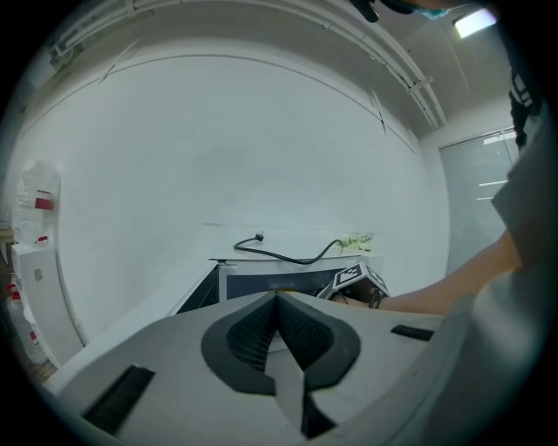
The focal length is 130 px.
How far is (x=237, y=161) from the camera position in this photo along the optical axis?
21.04 inches

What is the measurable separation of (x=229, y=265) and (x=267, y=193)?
40.8 cm

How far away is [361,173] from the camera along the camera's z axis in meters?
0.766

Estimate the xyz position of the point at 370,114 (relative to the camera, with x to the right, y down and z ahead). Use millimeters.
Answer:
(872, -1048, 898)

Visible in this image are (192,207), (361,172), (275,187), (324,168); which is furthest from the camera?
(361,172)

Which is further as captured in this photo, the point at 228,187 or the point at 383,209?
the point at 383,209

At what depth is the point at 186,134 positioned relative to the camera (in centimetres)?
46.4

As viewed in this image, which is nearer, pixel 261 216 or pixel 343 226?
pixel 261 216

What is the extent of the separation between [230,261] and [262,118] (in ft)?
2.349

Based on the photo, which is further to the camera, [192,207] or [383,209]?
[383,209]

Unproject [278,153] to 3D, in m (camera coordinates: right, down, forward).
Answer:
(-0.004, -0.337, 0.594)

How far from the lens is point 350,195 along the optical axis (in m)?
0.719

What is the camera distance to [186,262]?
453mm

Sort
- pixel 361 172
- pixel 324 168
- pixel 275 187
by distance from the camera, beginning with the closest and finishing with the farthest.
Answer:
pixel 275 187 → pixel 324 168 → pixel 361 172

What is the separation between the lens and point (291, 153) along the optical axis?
61.5cm

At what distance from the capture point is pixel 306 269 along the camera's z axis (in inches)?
10.55

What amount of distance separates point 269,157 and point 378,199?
809mm

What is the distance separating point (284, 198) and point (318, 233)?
24.2cm

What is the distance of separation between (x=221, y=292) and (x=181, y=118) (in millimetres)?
779

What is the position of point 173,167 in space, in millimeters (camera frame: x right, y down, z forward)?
(-452, -238, 451)

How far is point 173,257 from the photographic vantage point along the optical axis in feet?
1.440

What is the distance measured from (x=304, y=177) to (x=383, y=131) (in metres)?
1.166

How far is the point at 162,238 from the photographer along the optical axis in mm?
428
